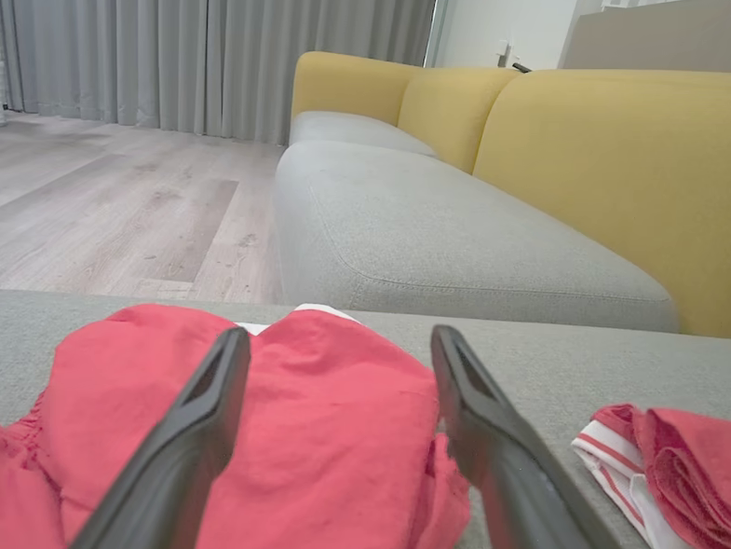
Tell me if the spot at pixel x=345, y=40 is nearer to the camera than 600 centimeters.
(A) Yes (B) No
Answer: A
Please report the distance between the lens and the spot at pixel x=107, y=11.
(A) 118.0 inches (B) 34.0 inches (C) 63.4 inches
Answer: A
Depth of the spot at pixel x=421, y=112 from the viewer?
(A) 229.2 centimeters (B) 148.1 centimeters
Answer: A
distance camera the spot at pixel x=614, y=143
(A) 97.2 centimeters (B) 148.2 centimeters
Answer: A
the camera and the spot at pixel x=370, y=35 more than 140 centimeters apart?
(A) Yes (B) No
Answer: A
